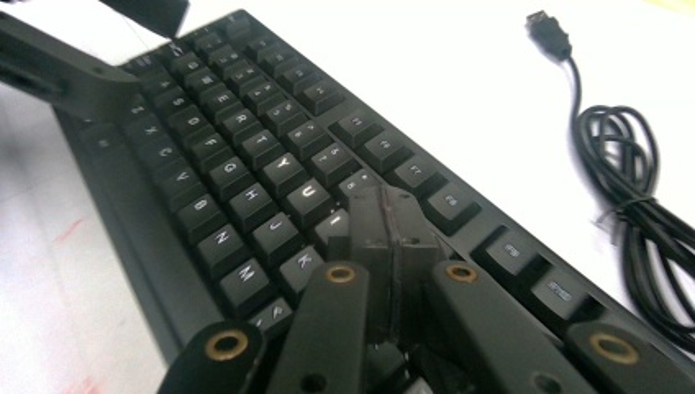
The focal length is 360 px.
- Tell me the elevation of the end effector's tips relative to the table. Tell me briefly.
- The drop is 4.2 centimeters.
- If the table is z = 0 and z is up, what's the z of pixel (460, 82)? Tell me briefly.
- Its height is 0.0 centimeters.
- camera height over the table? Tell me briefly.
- It's 14.0 centimeters up.
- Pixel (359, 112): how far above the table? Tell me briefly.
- It's 2.0 centimeters up.
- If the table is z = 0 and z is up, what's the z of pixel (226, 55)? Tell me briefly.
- Its height is 2.0 centimeters.
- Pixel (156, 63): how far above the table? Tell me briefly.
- It's 1.8 centimeters up.
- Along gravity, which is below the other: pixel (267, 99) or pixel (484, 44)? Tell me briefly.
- Pixel (484, 44) is lower.
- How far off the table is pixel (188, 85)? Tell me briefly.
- Its height is 1.8 centimeters.
